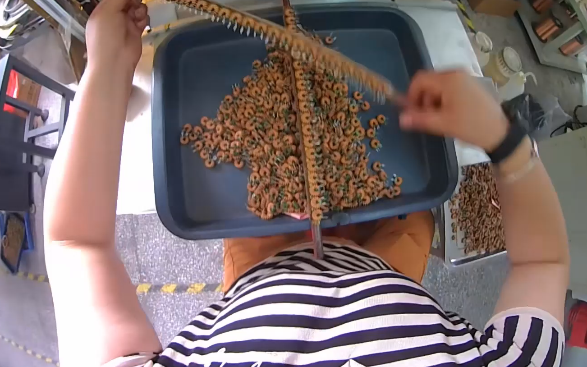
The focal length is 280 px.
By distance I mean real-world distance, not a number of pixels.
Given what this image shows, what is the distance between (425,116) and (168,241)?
3.952ft

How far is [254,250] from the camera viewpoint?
520mm

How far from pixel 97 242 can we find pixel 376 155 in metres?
0.344

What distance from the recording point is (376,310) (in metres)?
0.213

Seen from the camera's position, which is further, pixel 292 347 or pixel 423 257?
pixel 423 257

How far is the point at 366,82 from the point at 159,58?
27.5cm

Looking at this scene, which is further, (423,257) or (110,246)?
(423,257)

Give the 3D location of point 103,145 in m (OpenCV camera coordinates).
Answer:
(-0.183, -0.034, 0.218)

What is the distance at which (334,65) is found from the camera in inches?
9.73

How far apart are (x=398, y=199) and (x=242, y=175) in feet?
0.677

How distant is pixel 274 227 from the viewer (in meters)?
0.320

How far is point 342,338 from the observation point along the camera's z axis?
0.637 feet

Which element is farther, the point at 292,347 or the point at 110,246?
the point at 110,246

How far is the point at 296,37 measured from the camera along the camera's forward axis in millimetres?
243

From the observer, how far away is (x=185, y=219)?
1.070 feet

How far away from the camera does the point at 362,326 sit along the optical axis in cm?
20.3

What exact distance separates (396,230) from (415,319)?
44.8 centimetres

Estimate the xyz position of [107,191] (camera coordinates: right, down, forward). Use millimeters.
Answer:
(-190, 11, 237)

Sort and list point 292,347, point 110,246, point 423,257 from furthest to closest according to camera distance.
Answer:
1. point 423,257
2. point 110,246
3. point 292,347

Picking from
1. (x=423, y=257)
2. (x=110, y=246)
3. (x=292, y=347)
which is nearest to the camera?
(x=292, y=347)

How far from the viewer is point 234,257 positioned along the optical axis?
1.761 ft

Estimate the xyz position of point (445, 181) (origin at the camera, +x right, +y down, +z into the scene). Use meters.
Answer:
(0.201, 0.000, 0.325)

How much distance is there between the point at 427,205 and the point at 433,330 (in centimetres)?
16.9
